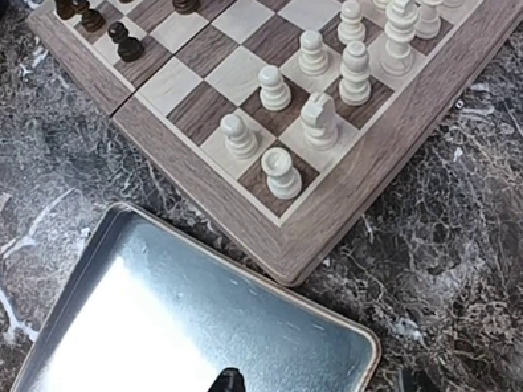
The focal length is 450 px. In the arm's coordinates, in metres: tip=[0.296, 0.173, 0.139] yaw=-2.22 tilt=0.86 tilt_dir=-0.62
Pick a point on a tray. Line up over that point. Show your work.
Tray: pixel (161, 357)
Going straight down, the gripper lands at: (333, 367)
Error right in the picture ≈ -0.092 m
Error up in the picture ≈ 0.002 m
Picture right, in the arm's axes = (cos(yaw), sin(yaw)) = (cos(-2.22), sin(-2.22)) = (-0.605, -0.797)
Picture up, in the arm's axes = (-sin(yaw), cos(yaw)) = (0.797, -0.605)
Move = error right × picture right + error up × picture up = -0.092 × (-0.605, -0.797) + 0.002 × (0.797, -0.605) = (0.057, 0.072) m
Target = tip + move = (0.296, 0.173) + (0.057, 0.072) = (0.353, 0.245) m
Distance to move = √(0.057² + 0.072²) = 0.092 m
Lined up before the move (within 0.02 m)? 0.092 ≥ 0.02, so no
